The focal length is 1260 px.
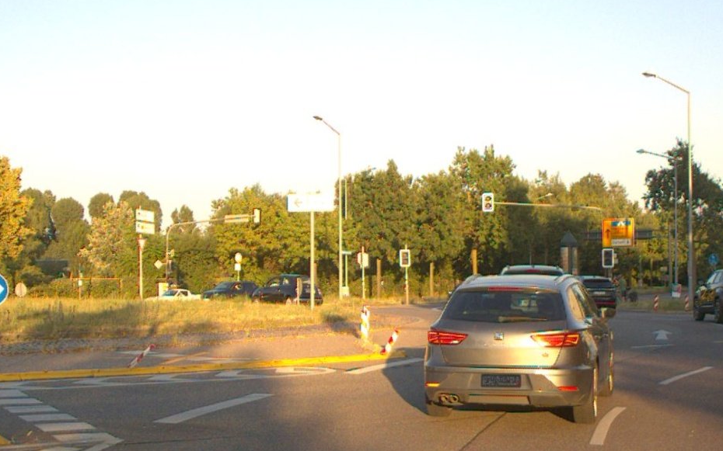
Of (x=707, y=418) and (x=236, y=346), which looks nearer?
(x=707, y=418)

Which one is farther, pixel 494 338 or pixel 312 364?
pixel 312 364

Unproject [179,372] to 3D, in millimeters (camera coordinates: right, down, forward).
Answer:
(-2443, 1901, 16830)

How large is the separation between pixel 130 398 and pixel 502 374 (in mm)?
4484

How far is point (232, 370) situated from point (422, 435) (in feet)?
21.5

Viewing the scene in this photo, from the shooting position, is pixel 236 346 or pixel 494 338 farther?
pixel 236 346

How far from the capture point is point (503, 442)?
36.7 ft

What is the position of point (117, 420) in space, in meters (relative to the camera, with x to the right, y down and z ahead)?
(-2.34, 1.77, 11.91)

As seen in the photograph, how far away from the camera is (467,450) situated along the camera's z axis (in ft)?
35.0

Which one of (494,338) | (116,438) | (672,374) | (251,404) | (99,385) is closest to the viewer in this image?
(116,438)

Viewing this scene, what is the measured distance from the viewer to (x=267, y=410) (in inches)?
508

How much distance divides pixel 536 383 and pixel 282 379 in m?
5.58

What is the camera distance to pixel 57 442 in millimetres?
10449

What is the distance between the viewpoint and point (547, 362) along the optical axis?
11.6 metres

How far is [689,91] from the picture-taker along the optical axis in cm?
5812

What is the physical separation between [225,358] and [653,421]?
8539 millimetres

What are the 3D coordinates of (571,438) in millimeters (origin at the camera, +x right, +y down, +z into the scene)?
(1911, 1846, 11380)

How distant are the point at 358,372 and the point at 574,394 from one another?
21.1ft

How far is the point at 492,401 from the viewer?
11.6m

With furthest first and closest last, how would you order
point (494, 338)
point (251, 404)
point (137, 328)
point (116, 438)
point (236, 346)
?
1. point (137, 328)
2. point (236, 346)
3. point (251, 404)
4. point (494, 338)
5. point (116, 438)

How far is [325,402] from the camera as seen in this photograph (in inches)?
543

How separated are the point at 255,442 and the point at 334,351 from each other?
1059 centimetres

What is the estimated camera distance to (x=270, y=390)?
15.0m
